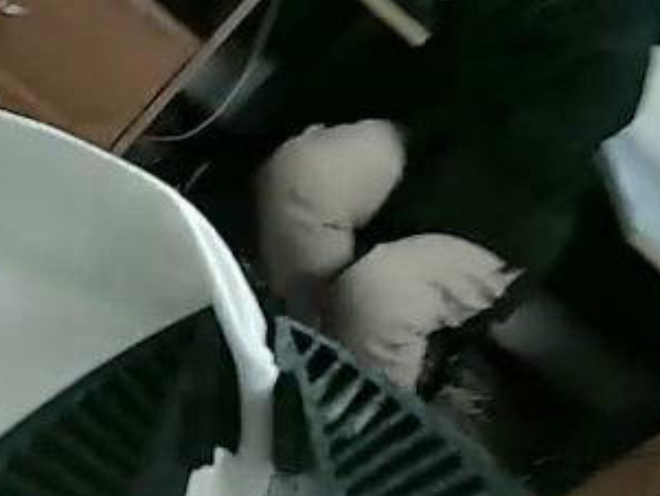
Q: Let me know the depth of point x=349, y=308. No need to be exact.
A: The z-distance from the camera to point x=349, y=308 is 144 cm.
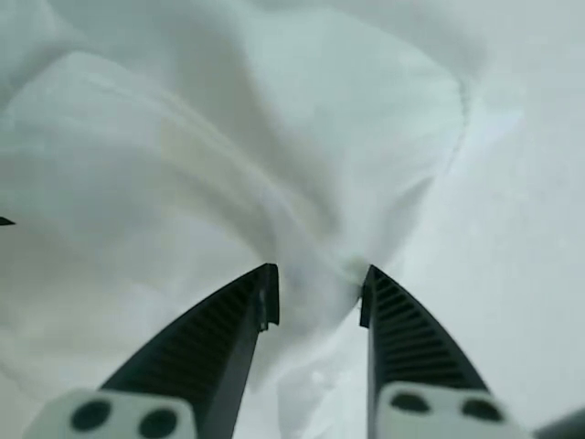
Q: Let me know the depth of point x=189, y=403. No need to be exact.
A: The z-distance from the camera to point x=189, y=403 is 8 cm.
